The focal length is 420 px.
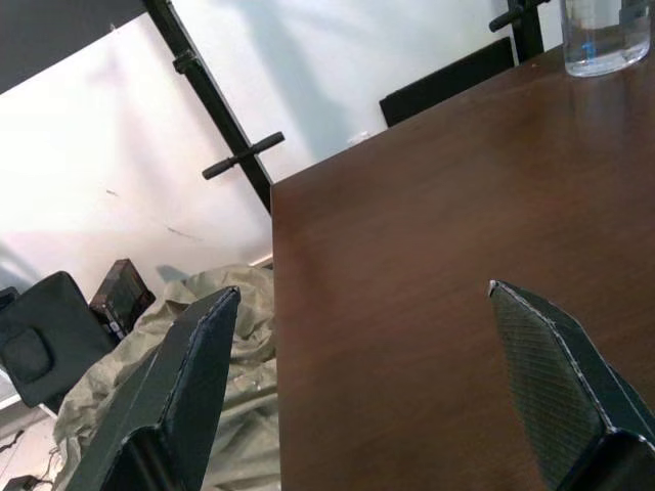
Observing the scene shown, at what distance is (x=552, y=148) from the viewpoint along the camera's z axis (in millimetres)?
359

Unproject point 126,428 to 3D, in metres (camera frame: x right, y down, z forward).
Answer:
(-0.032, 0.029, 0.065)

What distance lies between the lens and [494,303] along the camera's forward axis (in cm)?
10.5

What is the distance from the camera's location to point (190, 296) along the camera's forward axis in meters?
0.86

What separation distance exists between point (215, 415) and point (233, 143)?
110.2 centimetres

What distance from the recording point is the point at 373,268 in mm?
336

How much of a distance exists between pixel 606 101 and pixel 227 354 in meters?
0.42

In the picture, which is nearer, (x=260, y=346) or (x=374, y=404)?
(x=374, y=404)

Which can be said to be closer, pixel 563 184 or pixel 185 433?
pixel 185 433

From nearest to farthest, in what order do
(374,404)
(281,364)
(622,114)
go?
(374,404)
(281,364)
(622,114)

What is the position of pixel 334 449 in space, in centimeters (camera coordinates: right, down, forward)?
(0.2, 11.0, 22.2)

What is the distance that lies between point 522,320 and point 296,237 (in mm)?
356

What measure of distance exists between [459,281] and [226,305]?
212mm

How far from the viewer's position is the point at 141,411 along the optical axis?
2.65 inches

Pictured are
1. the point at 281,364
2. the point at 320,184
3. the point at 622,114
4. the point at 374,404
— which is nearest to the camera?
the point at 374,404

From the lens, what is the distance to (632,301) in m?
0.21

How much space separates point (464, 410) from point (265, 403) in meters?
0.55

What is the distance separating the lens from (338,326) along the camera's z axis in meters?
0.30

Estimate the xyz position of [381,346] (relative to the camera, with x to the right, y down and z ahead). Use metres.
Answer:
(0.032, 0.065, 0.265)

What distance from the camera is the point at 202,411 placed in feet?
0.26

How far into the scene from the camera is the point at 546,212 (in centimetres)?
29.8

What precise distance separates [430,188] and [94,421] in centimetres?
82.2

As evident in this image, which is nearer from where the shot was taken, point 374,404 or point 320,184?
point 374,404
